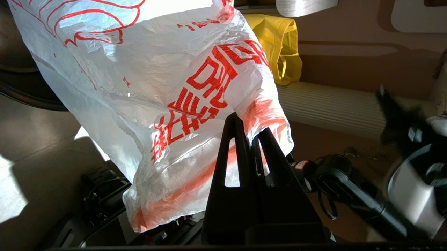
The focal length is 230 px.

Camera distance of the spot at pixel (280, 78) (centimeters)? Approx. 80.9 centimeters
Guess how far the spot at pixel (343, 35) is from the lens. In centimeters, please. Approx. 86.7 centimeters
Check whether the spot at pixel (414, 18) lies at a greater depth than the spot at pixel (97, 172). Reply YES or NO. YES
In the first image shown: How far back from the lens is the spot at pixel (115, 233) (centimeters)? Approx. 48.8 centimeters
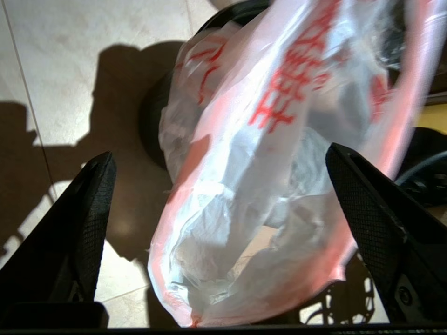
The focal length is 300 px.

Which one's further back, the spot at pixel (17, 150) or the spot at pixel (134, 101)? The spot at pixel (134, 101)
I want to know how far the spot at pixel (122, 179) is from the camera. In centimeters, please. Approx. 54.2 centimeters
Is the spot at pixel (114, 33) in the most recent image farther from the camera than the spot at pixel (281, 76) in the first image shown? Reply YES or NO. NO
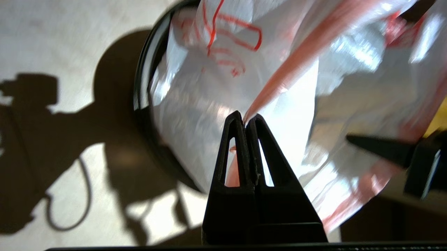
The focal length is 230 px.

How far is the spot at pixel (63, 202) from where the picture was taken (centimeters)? Approx. 41.4 centimeters
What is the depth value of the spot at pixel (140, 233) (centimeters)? Approx. 48.5 centimeters
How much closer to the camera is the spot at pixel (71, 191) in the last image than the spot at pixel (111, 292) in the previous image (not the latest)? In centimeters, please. 12.3 centimeters
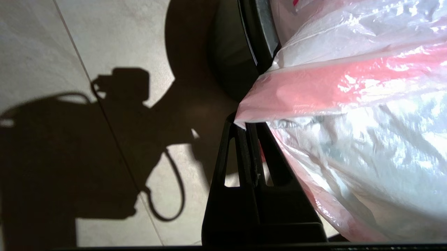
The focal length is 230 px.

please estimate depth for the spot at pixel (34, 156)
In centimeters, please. Approx. 33.4 centimeters
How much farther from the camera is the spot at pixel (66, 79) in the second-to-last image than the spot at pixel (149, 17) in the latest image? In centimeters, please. 6.3 centimeters
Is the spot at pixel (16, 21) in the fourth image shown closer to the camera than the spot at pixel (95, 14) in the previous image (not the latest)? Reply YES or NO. YES
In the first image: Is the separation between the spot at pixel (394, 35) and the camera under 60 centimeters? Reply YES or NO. NO
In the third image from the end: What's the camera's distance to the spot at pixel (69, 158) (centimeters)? Approx. 50.2 centimeters
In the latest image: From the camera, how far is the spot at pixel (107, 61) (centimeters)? Approx. 34.2 centimeters
